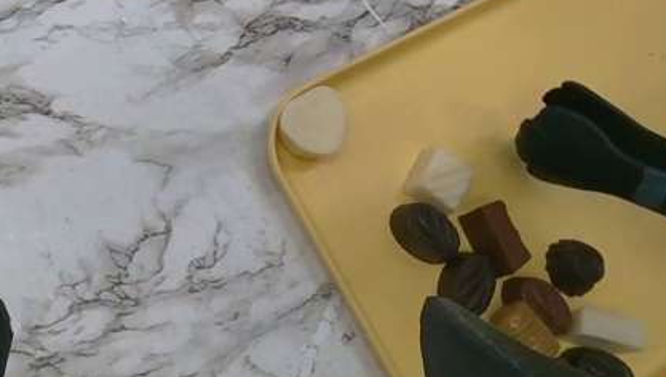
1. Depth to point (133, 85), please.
Around 323 mm
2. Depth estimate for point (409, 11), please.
Around 383 mm
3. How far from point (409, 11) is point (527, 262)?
Around 146 mm
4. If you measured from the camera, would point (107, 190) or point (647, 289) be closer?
Point (107, 190)
